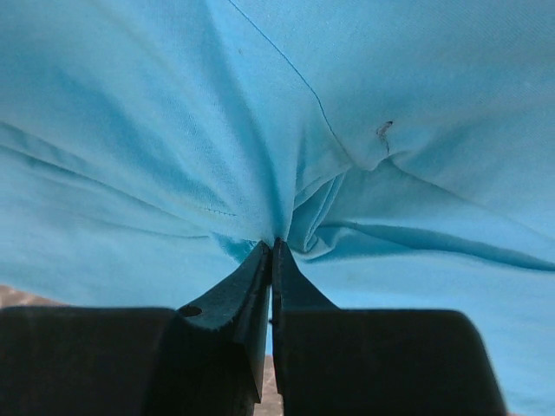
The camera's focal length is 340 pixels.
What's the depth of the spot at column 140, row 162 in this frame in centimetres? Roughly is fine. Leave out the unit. 15
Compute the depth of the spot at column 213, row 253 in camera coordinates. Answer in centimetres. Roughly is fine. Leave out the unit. 18
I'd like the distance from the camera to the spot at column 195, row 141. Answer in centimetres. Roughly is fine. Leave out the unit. 14
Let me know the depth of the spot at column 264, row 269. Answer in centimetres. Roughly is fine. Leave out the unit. 11
